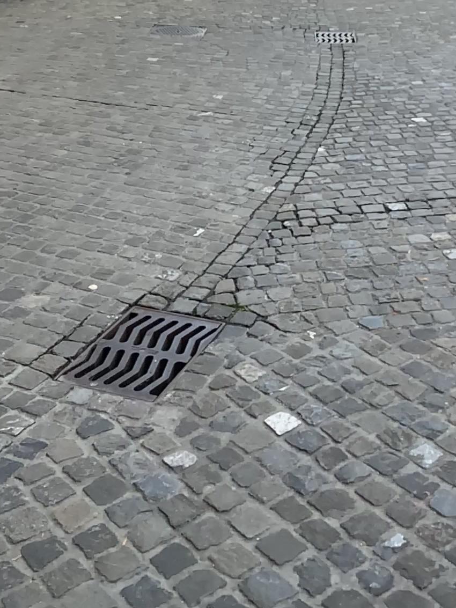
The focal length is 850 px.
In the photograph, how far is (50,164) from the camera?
4558 millimetres

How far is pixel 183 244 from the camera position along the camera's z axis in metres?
3.71

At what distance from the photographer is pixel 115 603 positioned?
195cm

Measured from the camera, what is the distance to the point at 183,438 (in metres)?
2.52

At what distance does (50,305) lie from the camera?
3.25 m

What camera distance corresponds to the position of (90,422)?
2606 mm

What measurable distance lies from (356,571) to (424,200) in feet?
7.82

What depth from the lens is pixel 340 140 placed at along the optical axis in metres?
4.80

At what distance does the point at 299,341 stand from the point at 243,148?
205 centimetres

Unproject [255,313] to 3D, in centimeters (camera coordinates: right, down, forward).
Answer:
(10, 3, 316)

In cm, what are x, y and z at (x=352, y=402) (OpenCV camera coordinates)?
(38, 30, 262)

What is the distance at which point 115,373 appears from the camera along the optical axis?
285 centimetres

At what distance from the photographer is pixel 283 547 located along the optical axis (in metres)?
2.09

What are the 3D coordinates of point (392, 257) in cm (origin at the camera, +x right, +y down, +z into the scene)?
(68, -19, 350)
